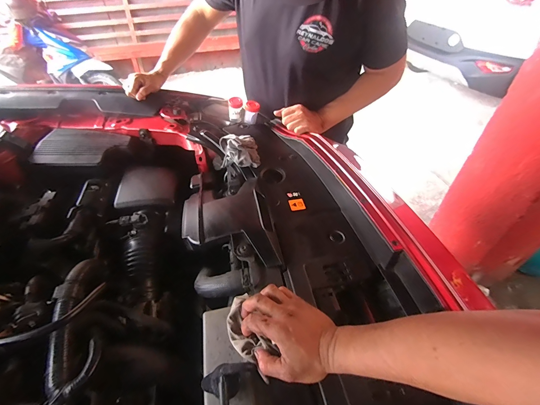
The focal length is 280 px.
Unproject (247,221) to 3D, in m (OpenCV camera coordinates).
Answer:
(-0.046, 0.037, 0.536)

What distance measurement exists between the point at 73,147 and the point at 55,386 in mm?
599

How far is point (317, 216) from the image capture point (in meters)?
0.601

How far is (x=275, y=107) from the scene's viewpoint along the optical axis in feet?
2.684

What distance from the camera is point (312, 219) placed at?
59.4 cm

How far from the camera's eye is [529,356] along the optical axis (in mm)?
232

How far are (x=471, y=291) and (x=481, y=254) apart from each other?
3.604ft

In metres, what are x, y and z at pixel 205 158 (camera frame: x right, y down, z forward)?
(-0.189, -0.128, 0.786)

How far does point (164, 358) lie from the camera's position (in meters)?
0.460

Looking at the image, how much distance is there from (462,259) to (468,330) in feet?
4.368

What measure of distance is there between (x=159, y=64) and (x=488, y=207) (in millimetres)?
1418

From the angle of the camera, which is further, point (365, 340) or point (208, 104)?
point (208, 104)

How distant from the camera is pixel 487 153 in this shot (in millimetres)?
1181

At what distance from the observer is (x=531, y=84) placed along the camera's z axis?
3.136ft

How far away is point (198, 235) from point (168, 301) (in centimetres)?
14.8

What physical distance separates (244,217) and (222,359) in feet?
0.796

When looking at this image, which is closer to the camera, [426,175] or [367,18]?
[367,18]

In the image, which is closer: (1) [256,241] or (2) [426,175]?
(1) [256,241]

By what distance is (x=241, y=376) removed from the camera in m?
0.385

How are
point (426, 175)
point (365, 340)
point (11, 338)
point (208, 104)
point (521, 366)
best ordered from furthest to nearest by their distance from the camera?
point (426, 175)
point (208, 104)
point (11, 338)
point (365, 340)
point (521, 366)

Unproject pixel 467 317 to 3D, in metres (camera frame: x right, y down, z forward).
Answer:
(0.191, 0.111, 0.290)

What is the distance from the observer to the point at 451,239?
4.584 feet

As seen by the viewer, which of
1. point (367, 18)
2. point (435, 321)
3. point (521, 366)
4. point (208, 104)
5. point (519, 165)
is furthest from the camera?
point (519, 165)
